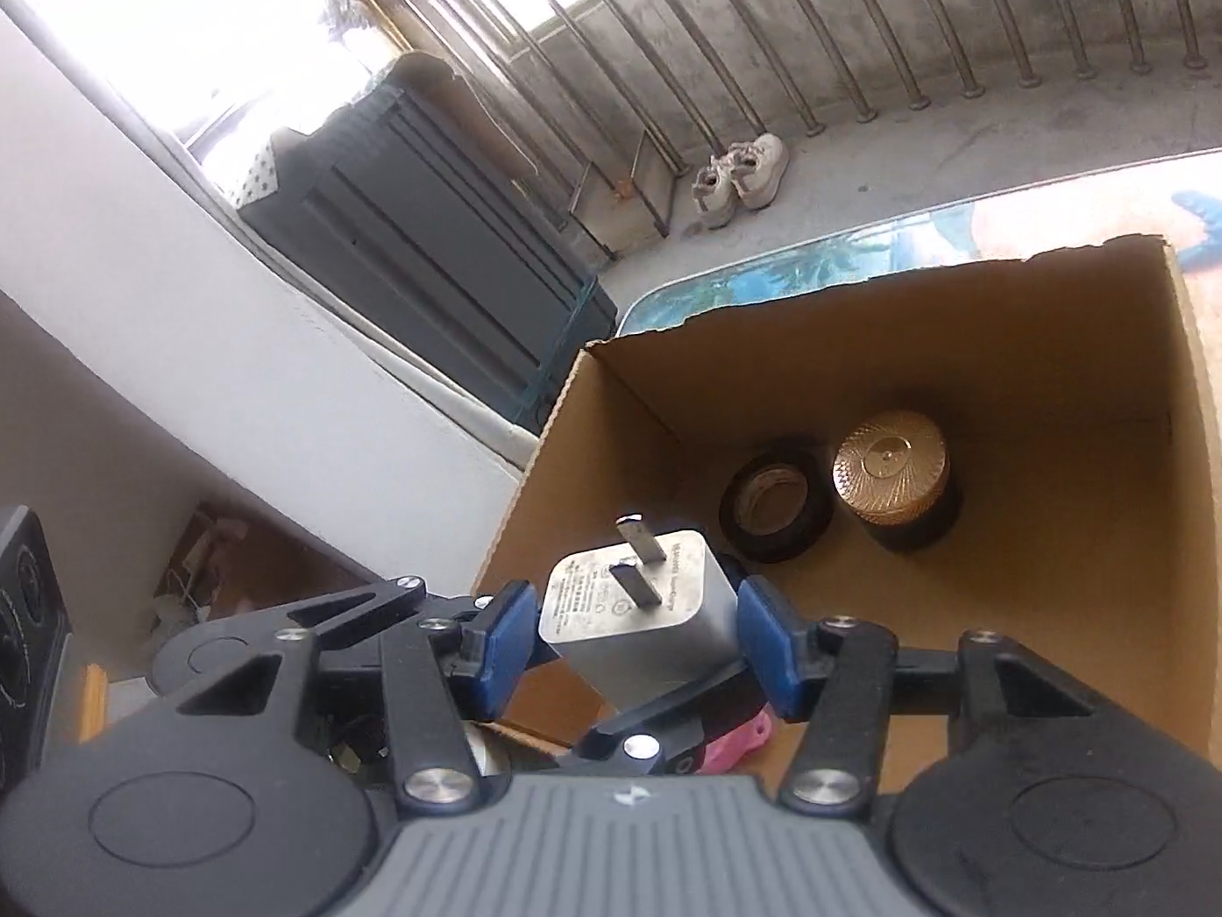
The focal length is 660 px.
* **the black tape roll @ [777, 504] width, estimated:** 2.6 inches
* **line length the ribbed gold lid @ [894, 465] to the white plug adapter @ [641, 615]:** 8.0 inches
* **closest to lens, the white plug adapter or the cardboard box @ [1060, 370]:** The white plug adapter
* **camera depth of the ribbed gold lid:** 11.6 inches
